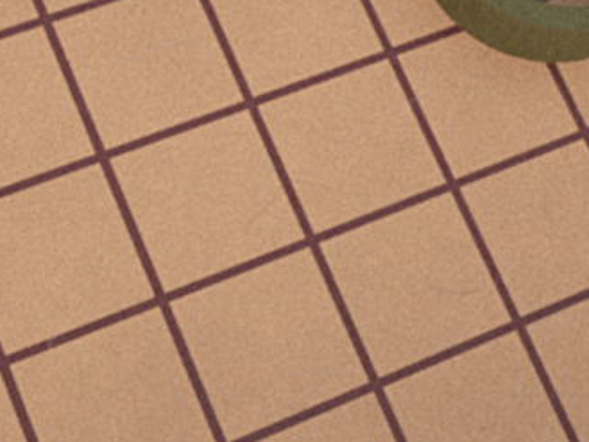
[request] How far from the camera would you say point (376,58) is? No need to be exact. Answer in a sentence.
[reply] The range from the camera to point (376,58) is 367 mm.
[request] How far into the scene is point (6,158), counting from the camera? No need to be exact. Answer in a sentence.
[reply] The camera is separated from point (6,158) by 350 mm.
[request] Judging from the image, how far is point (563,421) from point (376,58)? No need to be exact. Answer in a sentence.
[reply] Measured point to point, point (563,421) and point (376,58) are 136 mm apart.
